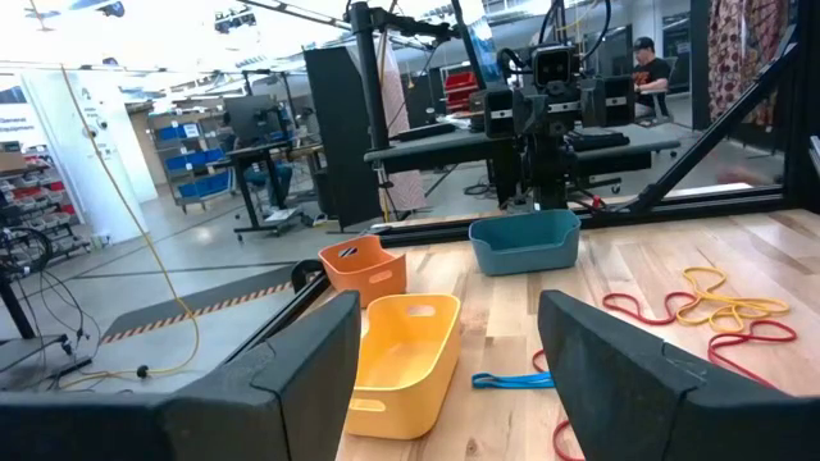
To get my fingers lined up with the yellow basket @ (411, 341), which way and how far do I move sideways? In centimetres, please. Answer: left by 1.3 cm
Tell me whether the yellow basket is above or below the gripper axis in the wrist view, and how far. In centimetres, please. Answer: down by 21.2 cm
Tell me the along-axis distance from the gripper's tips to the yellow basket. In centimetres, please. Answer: approx. 29.4 cm
